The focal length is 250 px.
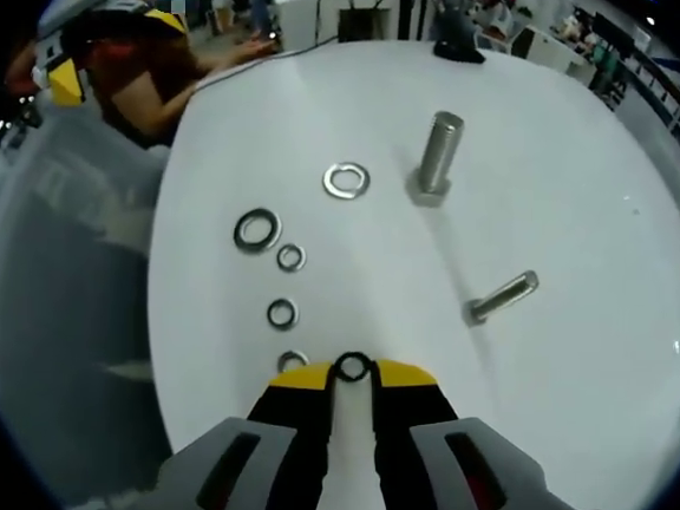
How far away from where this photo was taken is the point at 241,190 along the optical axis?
18.9cm

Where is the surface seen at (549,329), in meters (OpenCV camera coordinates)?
(0.146, 0.053, 0.124)

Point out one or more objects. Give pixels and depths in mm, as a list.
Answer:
- small washer [353,366]: 129 mm
- small bolt [502,298]: 102 mm

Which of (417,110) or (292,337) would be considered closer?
(292,337)

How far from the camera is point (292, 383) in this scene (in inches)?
3.24

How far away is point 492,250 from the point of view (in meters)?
0.15

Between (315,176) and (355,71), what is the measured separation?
0.699 feet

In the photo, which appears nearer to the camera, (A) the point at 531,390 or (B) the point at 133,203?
(A) the point at 531,390

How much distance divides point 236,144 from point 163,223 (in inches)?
4.11

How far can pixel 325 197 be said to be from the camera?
0.18 metres

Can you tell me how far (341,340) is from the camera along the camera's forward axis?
136mm

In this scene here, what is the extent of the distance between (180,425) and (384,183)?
0.23 meters

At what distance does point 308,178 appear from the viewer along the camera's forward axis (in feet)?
0.62

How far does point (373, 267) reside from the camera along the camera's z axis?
0.15 m

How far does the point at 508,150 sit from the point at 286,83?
0.926 ft

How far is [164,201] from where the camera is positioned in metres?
0.19

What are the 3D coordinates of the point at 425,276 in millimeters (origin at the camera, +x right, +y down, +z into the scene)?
(53, 14, 149)

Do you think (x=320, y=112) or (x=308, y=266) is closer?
(x=308, y=266)
